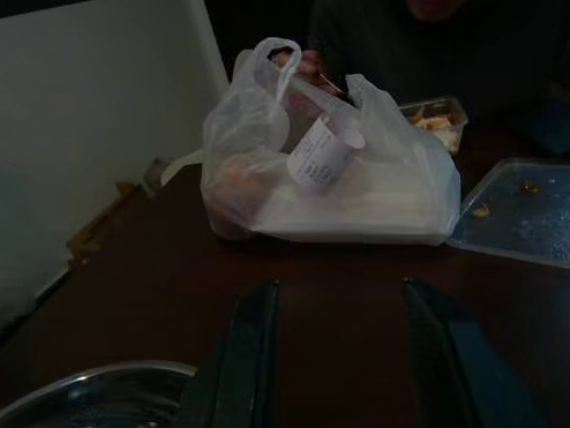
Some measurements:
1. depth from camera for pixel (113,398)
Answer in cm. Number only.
27.5
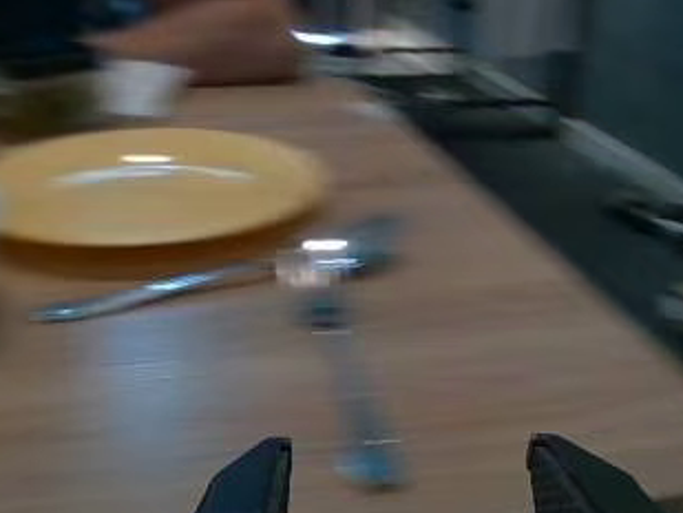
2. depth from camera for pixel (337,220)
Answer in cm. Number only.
59.6
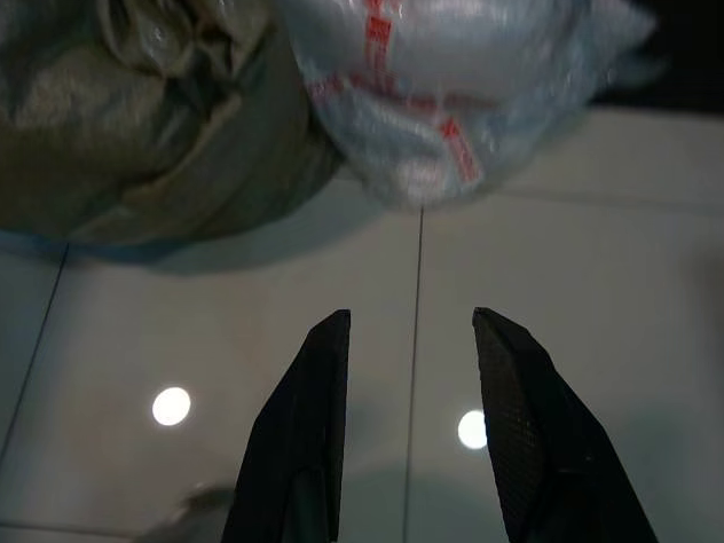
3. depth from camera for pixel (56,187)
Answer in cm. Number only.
50.3
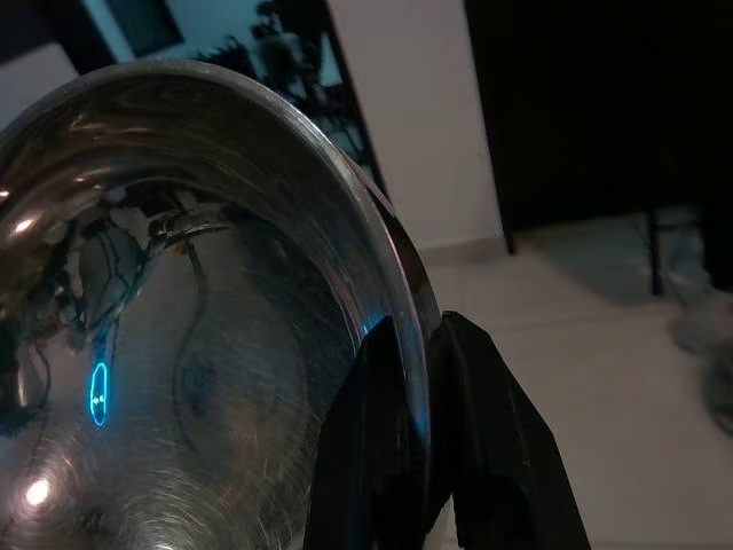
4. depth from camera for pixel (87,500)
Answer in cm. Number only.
13.6
